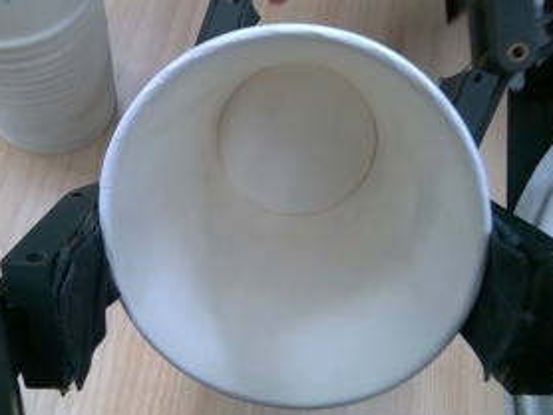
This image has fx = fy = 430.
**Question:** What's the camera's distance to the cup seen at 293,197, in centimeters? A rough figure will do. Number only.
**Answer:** 14

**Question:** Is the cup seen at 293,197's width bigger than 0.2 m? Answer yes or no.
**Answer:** No

